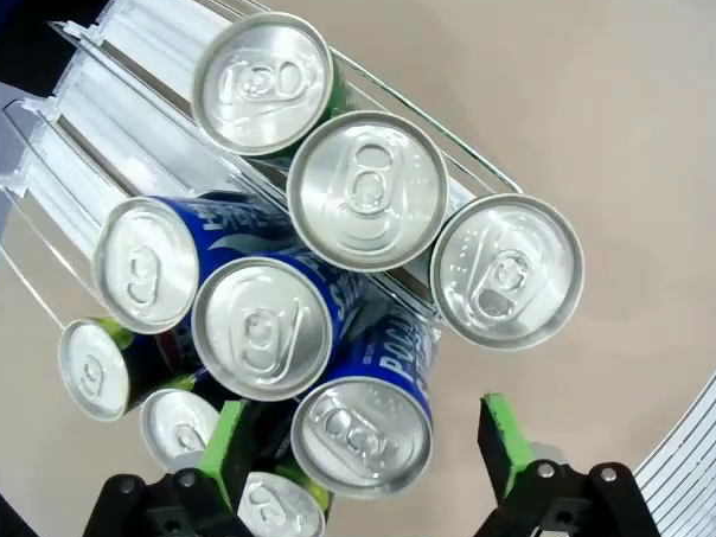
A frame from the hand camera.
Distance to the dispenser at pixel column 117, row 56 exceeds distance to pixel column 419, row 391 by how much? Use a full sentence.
The camera's distance to the dispenser at pixel column 117, row 56 is greater than its distance to pixel column 419, row 391 by 125 mm.
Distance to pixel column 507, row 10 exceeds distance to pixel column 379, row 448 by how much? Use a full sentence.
The camera's distance to pixel column 507, row 10 is greater than its distance to pixel column 379, row 448 by 96 mm.
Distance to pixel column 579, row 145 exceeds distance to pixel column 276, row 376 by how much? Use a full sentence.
The camera's distance to pixel column 579, row 145 is greater than its distance to pixel column 276, row 376 by 105 mm.
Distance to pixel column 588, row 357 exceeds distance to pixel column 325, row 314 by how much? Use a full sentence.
The camera's distance to pixel column 588, row 357 is greater than its distance to pixel column 325, row 314 by 130 mm.
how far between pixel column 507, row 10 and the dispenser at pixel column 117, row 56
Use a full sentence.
The 3D distance between pixel column 507, row 10 and the dispenser at pixel column 117, row 56 comes to 298 mm.
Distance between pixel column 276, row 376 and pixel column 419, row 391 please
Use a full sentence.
The real-world distance between pixel column 276, row 376 and pixel column 419, row 391 is approximately 52 mm.
